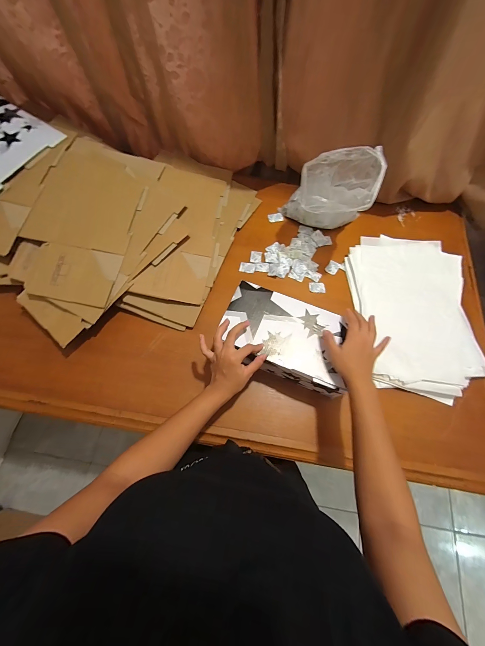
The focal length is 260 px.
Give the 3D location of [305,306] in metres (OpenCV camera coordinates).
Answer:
(0.132, -0.035, 0.554)

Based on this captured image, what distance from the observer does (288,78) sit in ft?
1.861

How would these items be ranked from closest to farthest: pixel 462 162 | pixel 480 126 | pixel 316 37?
pixel 316 37 < pixel 480 126 < pixel 462 162

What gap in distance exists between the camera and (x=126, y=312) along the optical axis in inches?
25.53

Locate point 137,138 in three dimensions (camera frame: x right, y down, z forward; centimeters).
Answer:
(-32.9, -58.3, 82.8)

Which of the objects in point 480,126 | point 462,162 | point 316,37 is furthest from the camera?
point 462,162

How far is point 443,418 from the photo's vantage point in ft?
1.882

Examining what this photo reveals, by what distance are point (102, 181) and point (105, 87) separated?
0.257 metres

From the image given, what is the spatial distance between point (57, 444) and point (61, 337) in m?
1.055

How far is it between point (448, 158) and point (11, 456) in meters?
2.009

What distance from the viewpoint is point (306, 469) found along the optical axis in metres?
1.162

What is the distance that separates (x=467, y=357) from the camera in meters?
0.608

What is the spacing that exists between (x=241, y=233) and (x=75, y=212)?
42.4cm

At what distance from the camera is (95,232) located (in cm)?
64.7

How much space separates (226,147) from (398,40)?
16.86 inches

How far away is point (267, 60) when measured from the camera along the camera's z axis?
53.6 centimetres

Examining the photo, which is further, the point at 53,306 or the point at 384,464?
the point at 53,306

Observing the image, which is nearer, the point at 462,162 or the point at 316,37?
the point at 316,37

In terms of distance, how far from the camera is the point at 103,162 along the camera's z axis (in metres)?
0.713

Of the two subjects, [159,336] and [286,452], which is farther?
[159,336]

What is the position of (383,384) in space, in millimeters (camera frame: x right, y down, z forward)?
(316, 138, 589)

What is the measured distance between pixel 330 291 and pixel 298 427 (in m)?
0.346

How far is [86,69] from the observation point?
0.663m
